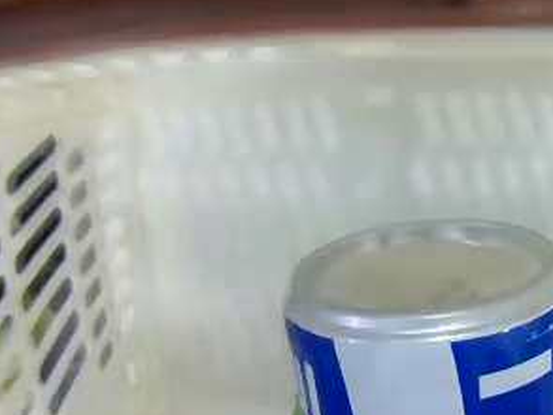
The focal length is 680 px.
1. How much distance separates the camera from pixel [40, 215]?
approximately 21.2 cm
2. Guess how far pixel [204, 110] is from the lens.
approximately 26.3 cm
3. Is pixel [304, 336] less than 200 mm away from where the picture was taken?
yep
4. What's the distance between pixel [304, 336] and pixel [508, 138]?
approximately 16.5 cm
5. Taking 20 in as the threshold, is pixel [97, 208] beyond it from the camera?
nope
